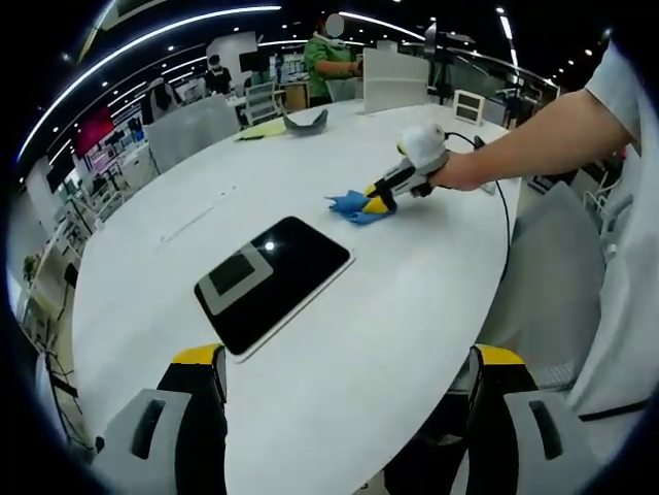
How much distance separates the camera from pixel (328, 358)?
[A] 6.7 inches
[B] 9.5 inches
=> [B]
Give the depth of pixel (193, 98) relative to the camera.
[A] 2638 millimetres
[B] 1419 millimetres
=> [A]
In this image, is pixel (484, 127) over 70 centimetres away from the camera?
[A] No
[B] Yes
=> [B]
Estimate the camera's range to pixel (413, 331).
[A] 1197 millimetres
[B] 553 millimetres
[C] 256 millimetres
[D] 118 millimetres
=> [C]
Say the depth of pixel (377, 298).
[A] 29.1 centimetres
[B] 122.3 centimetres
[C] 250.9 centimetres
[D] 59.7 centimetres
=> [A]
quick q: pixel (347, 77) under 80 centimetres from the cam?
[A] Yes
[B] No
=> [B]
